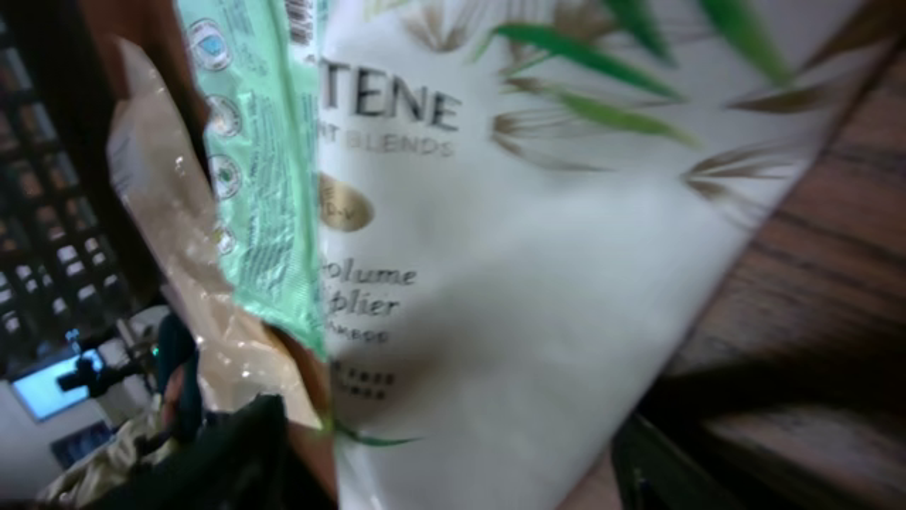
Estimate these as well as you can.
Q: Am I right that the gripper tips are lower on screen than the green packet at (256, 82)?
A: yes
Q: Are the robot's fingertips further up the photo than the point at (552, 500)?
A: yes
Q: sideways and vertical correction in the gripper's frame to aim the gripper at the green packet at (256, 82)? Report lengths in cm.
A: left 4.6 centimeters; up 6.3 centimeters
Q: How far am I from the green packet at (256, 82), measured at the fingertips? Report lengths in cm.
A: approx 9.0 centimeters
